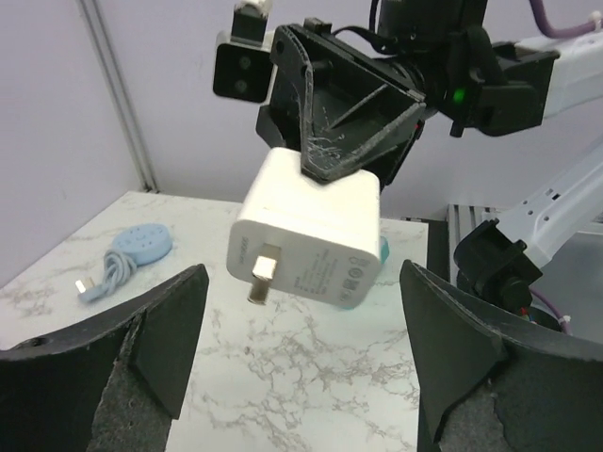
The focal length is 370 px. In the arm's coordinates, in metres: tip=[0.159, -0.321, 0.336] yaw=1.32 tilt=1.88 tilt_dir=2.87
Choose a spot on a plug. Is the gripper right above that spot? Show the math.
Plug: at (311, 235)
Going straight down, the gripper lands at: (302, 273)
Gap right in the image ~ 0.005 m
Gap up in the image ~ -0.008 m (as if seen from straight overhead; perspective puts the point's pixel above the landing spot)
Image right, in the arm's axes = (cos(yaw), sin(yaw)) = (cos(1.32), sin(1.32)) = (0.248, 0.969)
Image up, in the arm's axes = (-sin(yaw), cos(yaw)) = (-0.969, 0.248)
Move = gap right * image right + gap up * image up = 0.005 * (0.248, 0.969) + (-0.008) * (-0.969, 0.248) = (0.009, 0.003) m
Target = tip + move = (0.159, -0.321) + (0.009, 0.003) = (0.168, -0.318) m
Distance to move = sqrt(0.009**2 + 0.003**2) = 0.009 m
Lined up (within 0.02 m)? 0.009 < 0.02, so yes
